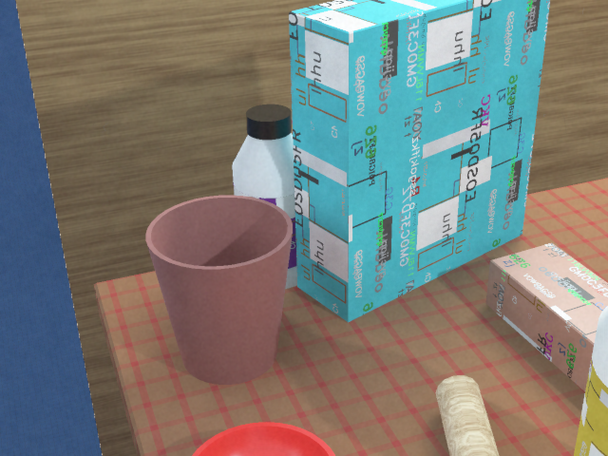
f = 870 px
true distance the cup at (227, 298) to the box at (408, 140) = 15.6 cm.
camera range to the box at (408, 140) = 54.4 cm.
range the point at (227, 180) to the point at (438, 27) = 50.6 cm.
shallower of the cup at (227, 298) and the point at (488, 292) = The cup at (227, 298).
